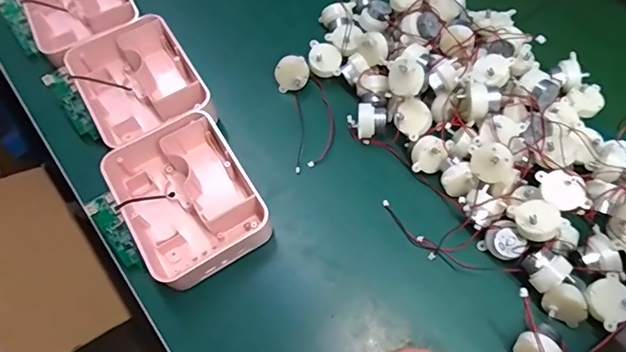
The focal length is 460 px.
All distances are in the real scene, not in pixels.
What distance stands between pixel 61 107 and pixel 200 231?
17.8 cm

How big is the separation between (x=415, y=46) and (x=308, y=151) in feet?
0.462

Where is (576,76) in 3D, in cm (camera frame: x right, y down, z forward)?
(25.5, -9.6, 42.6)

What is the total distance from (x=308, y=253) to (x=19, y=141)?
1064mm

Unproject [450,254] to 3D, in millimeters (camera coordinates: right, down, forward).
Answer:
(117, 66, 383)

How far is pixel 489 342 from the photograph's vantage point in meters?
0.360

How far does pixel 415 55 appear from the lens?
0.419 metres

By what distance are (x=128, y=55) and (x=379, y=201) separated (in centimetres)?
27.6

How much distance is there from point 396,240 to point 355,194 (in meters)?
0.056

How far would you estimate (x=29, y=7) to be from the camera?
0.473 metres

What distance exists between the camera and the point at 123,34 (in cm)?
45.3

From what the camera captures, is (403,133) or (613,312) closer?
(613,312)

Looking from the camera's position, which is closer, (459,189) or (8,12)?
(459,189)

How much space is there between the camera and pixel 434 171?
0.404 m

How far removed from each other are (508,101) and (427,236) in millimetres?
147

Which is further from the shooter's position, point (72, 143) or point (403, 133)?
point (72, 143)

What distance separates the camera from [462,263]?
38.0 centimetres

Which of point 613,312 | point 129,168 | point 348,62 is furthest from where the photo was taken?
point 348,62

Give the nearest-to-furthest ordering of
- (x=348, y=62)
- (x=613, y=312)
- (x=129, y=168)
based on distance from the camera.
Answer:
(x=613, y=312)
(x=129, y=168)
(x=348, y=62)

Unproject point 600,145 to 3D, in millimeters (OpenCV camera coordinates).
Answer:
(254, -26, 389)

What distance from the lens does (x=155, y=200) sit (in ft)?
1.318

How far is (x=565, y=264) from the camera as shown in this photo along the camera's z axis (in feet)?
1.120

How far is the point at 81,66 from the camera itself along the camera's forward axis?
17.44 inches
